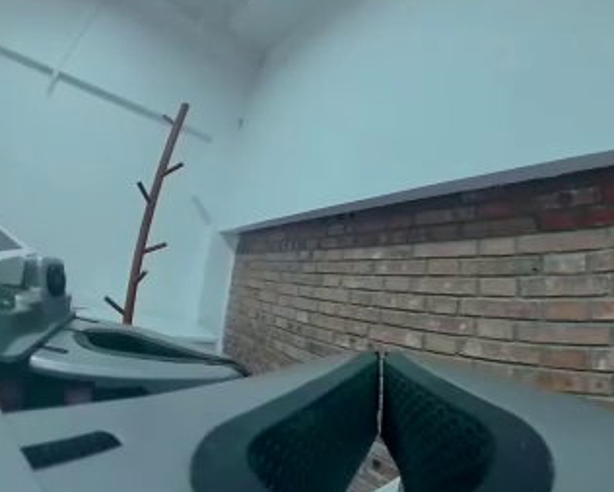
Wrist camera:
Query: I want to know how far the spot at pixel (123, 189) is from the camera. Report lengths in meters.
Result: 1.97 m
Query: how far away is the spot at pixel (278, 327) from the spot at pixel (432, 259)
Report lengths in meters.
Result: 0.96 m
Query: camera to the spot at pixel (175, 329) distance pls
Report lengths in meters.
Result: 1.79 m
